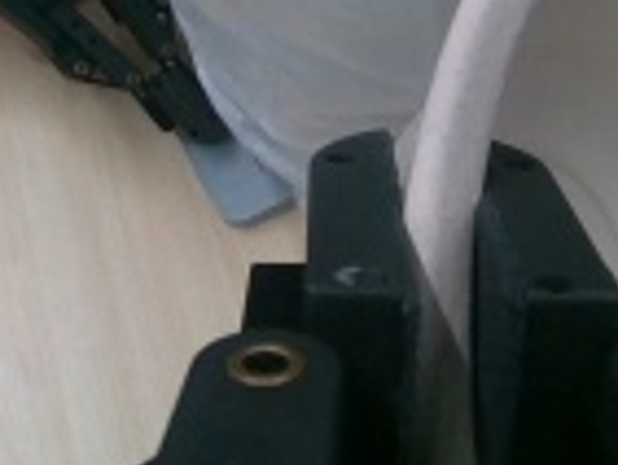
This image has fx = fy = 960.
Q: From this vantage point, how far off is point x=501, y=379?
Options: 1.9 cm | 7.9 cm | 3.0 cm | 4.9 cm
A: 7.9 cm
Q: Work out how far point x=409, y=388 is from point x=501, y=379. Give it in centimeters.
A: 0.8 cm.
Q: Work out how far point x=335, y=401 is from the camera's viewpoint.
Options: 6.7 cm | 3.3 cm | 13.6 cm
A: 6.7 cm
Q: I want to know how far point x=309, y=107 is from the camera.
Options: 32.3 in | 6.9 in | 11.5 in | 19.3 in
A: 11.5 in
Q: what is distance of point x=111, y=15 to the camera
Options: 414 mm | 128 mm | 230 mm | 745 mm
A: 414 mm
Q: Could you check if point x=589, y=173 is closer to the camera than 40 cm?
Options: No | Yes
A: Yes
